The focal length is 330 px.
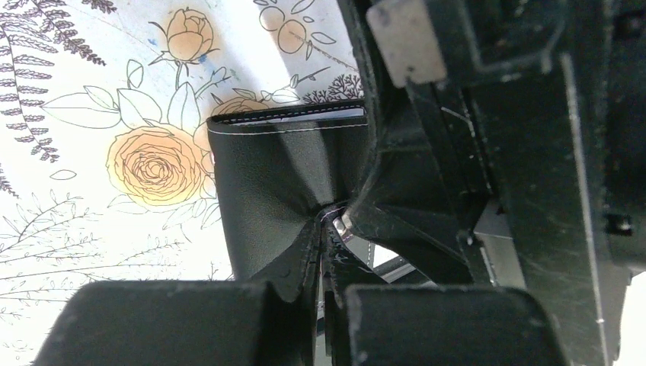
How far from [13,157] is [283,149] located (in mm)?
105

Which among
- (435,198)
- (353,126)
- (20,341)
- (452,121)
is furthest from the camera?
(20,341)

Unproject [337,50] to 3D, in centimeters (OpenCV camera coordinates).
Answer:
(0.5, -5.8, 13.9)

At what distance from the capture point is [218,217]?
0.527 feet

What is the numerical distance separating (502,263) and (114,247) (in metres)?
0.162

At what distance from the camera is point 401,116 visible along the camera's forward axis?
73 millimetres

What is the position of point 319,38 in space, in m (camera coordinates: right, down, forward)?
(-0.002, -0.061, 0.135)

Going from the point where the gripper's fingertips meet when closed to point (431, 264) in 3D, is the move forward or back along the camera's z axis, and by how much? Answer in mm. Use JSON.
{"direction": "back", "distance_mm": 32}

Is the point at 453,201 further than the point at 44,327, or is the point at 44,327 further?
the point at 44,327

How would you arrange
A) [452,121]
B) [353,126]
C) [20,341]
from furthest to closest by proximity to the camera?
1. [20,341]
2. [353,126]
3. [452,121]

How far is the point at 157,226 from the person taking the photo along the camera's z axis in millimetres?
155

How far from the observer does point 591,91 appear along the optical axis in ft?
0.121

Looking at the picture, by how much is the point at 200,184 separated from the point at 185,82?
4.5 cm

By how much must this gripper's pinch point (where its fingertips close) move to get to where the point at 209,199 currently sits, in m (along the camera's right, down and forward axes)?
(-0.052, -0.013, 0.006)

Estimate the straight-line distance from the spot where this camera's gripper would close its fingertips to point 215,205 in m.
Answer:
0.052

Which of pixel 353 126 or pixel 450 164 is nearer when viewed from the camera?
pixel 450 164

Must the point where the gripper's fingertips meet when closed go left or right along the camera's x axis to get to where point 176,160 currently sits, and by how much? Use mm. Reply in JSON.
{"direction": "left", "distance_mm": 63}

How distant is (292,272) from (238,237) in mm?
69

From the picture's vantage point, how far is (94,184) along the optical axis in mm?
138

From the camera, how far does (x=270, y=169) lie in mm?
136

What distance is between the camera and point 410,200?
108 millimetres

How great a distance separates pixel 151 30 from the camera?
0.390ft

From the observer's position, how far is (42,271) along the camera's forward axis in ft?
0.491

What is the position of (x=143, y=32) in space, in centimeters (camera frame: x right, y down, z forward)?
(-6.6, -5.6, 11.8)

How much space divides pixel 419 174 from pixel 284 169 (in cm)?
6.1
